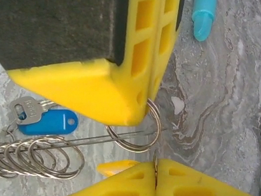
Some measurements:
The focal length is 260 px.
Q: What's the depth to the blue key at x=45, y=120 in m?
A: 0.225m
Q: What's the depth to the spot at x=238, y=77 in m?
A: 0.371m
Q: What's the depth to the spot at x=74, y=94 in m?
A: 0.070m
